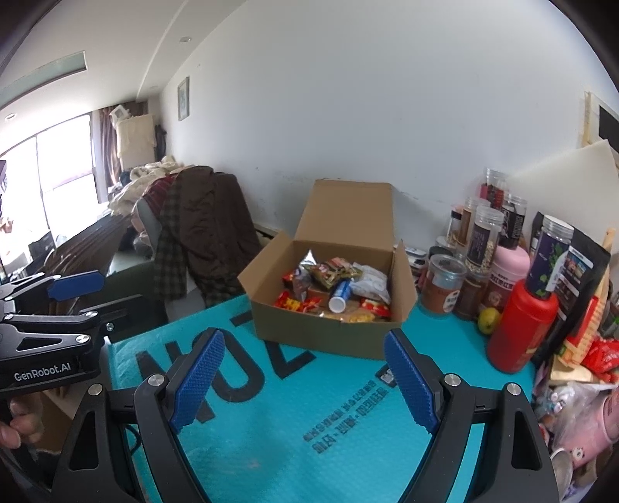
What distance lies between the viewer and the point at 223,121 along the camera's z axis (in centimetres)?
116.7

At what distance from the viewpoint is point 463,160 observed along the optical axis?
1.473 feet

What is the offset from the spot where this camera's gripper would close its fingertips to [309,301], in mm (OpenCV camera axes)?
(8, 34, 306)

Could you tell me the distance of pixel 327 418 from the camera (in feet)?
0.878

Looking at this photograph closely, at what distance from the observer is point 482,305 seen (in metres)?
0.402

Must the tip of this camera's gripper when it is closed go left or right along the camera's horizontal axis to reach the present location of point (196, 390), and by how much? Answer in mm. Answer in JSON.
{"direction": "left", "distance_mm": 45}

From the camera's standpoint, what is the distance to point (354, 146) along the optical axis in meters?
0.669

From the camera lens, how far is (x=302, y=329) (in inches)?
13.85

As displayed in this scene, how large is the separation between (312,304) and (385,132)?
0.518m

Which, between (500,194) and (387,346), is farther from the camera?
(500,194)

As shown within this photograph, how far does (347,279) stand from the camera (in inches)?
18.37

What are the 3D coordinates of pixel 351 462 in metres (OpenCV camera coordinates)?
(0.056, 0.239, 0.207)

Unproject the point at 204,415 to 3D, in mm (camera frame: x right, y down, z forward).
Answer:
(-139, 210, 259)

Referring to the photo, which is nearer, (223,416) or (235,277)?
(223,416)

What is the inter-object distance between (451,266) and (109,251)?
135.0cm

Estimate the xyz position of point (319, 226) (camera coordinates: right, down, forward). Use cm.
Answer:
(3.6, -9.0, 56.8)

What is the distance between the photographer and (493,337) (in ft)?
1.061

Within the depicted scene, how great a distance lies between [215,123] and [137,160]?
176.3cm

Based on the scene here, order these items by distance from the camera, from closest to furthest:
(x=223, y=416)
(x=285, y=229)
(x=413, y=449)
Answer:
(x=413, y=449)
(x=223, y=416)
(x=285, y=229)

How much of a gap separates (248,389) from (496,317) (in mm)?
468

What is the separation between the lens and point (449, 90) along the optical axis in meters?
0.389

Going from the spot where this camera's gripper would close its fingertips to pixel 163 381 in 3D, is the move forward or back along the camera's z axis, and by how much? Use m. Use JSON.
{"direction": "back", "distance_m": 0.059}

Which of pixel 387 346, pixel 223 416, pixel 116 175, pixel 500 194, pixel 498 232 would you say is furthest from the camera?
pixel 116 175

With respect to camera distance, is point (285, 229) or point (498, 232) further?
point (285, 229)

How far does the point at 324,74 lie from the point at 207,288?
0.916 metres

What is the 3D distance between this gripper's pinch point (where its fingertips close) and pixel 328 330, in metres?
0.219

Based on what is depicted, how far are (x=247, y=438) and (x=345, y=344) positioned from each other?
20.1cm
